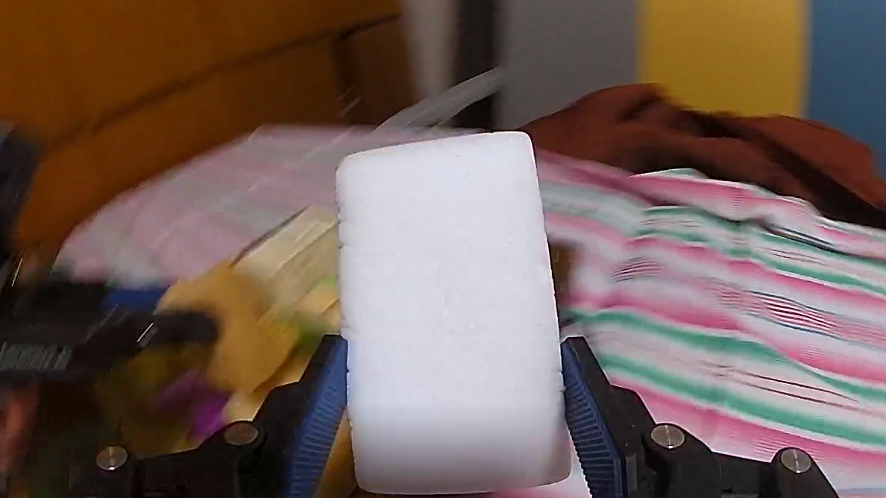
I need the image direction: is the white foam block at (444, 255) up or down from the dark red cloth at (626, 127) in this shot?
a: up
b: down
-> b
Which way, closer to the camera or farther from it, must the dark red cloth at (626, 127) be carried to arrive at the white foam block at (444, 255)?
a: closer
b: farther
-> a
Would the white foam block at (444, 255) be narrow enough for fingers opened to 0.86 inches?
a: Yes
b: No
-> b
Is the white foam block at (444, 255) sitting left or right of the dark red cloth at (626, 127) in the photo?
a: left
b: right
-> a
